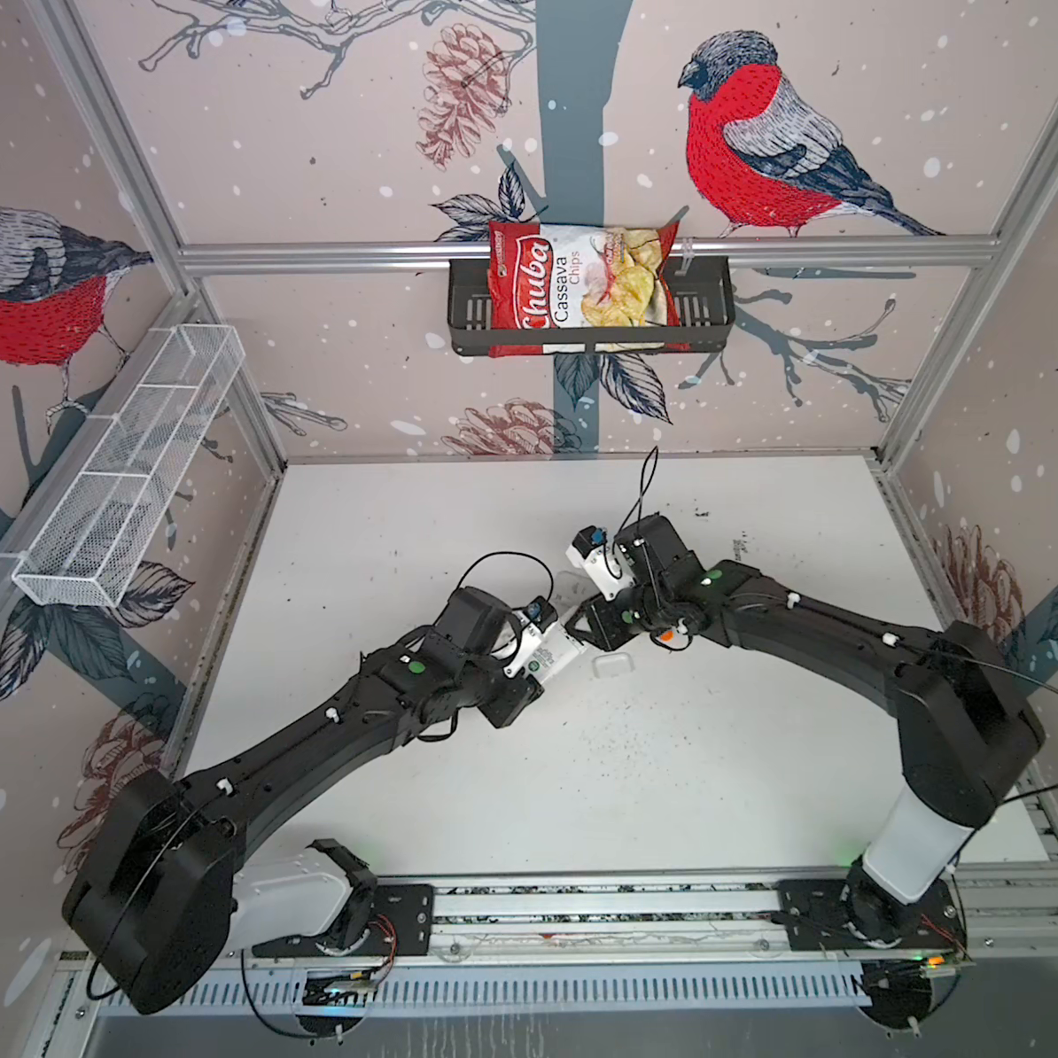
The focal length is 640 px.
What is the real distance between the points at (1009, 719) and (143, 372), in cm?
100.7
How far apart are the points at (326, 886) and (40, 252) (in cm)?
75.4
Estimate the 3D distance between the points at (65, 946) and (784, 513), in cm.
117.4
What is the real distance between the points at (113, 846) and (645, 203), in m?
0.94
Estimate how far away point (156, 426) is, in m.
0.85
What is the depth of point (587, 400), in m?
1.20
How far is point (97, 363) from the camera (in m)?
0.86
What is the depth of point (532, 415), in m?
1.22
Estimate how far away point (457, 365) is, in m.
1.13
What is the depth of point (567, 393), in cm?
118.6
